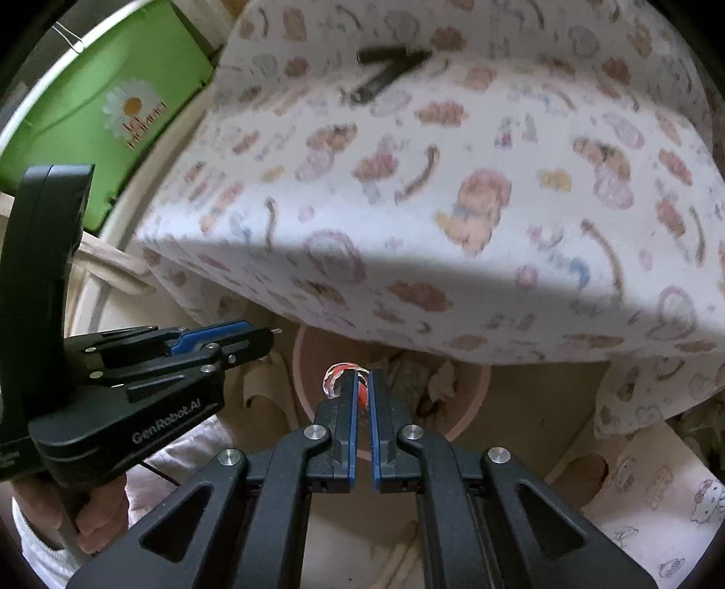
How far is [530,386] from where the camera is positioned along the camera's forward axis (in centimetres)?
41.8

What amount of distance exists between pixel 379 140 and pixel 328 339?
302mm

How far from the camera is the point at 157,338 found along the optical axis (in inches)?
5.31

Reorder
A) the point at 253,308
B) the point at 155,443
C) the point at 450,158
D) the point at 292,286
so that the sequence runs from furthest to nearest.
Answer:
the point at 253,308, the point at 292,286, the point at 450,158, the point at 155,443

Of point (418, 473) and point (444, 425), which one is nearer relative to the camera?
point (418, 473)

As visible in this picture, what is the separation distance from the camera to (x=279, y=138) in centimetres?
18.1

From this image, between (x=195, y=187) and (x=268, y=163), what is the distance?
9.4 centimetres

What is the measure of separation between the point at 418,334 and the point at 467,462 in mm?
138

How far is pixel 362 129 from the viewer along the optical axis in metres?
0.151

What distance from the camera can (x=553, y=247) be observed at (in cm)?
9.0

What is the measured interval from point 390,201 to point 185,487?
0.434ft

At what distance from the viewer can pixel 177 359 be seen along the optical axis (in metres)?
0.105

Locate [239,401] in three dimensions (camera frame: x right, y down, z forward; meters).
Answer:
(-0.283, 0.221, 0.568)

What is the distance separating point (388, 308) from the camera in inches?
6.50

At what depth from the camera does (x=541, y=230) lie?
3.69 inches

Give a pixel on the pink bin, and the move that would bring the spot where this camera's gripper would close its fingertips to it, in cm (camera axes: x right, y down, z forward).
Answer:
(471, 399), offset (11.7, 6.6, 14.4)

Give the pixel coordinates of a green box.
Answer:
(104, 108)

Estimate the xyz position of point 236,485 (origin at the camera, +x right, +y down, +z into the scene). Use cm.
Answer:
(-3.0, 4.4, 5.2)

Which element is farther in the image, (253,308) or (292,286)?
(253,308)
